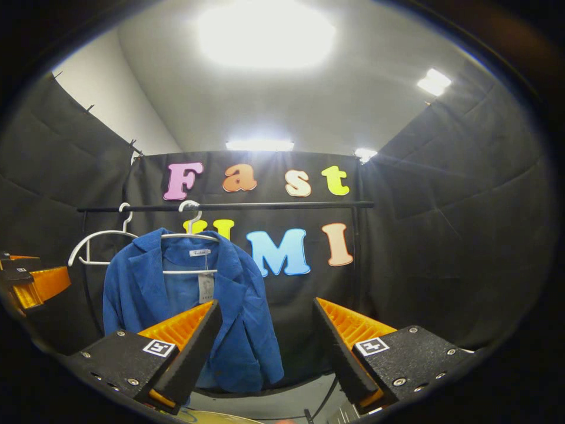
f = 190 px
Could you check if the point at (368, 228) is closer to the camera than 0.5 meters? Nope.
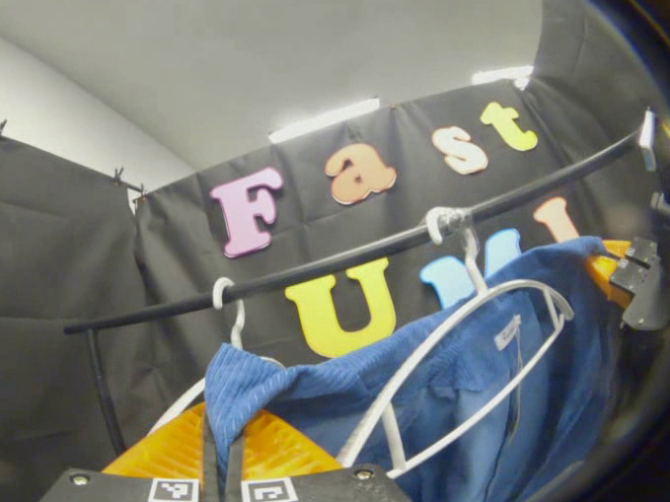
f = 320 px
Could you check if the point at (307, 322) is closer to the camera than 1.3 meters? Yep.
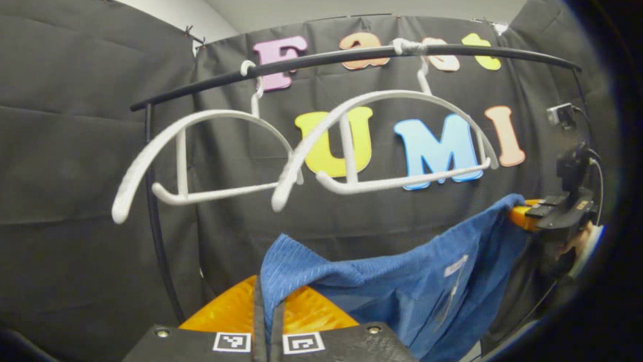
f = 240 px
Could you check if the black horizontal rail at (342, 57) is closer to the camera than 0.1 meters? Nope.
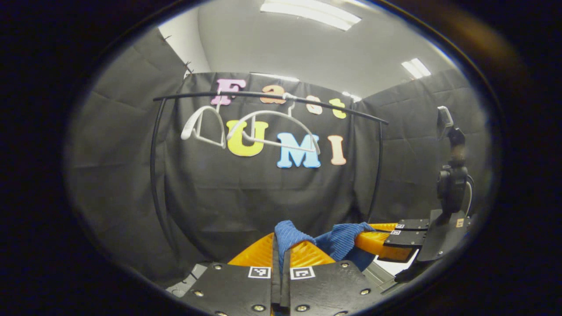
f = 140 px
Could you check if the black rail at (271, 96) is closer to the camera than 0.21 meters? Nope.
